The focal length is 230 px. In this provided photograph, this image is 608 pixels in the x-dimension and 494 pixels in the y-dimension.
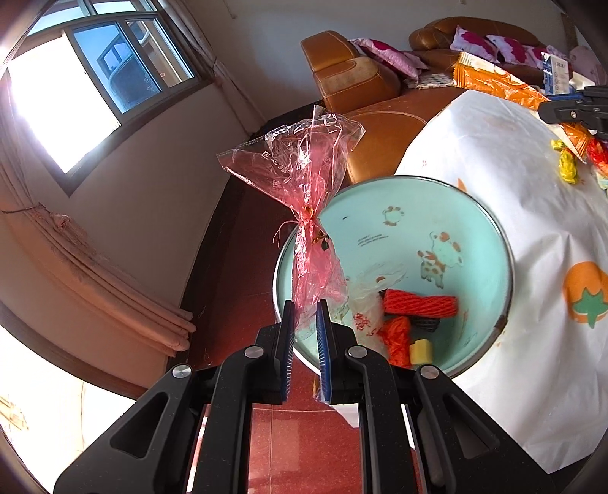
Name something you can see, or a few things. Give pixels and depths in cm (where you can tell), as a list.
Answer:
- pink cellophane wrapper (304, 182): 12.7 cm
- pale green bin (399, 228): 29.6 cm
- table (513, 236)

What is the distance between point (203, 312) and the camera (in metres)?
1.106

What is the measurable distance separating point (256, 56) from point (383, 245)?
2.545 meters

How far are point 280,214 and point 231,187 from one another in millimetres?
592

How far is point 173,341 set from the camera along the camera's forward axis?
77.7 cm

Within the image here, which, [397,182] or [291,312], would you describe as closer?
[291,312]

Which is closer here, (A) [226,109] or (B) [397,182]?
(B) [397,182]

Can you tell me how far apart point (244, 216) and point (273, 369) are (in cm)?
155.6

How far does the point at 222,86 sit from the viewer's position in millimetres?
1787

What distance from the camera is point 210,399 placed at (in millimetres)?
61

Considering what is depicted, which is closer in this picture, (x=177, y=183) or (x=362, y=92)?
(x=362, y=92)

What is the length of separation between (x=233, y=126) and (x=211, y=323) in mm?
1825

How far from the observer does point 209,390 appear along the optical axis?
6.3 centimetres

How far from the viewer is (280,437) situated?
0.600 meters

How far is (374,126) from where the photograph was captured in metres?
0.795

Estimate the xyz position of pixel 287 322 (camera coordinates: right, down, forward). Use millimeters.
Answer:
(-7, 31, 97)

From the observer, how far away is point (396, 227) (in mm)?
297

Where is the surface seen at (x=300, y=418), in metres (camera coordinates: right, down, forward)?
(-0.014, 0.554, 0.630)
